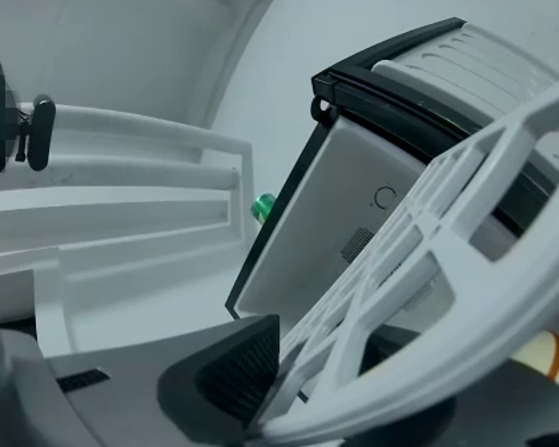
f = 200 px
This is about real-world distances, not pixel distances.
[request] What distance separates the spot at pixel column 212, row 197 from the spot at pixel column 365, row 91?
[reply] 122.0 cm.
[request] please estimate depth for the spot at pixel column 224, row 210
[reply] 133.7 cm.
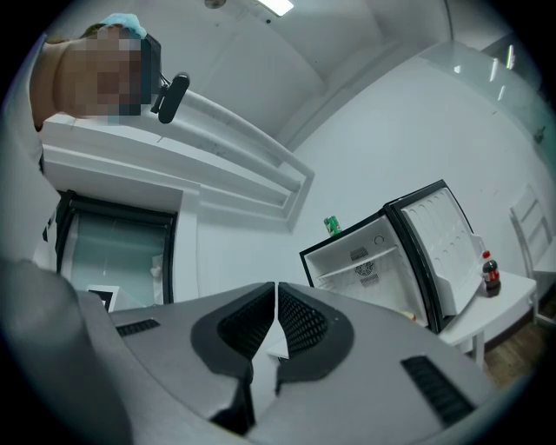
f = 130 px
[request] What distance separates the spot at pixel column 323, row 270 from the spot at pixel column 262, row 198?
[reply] 98.0 cm.
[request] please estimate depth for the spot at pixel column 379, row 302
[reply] 47.0 cm.
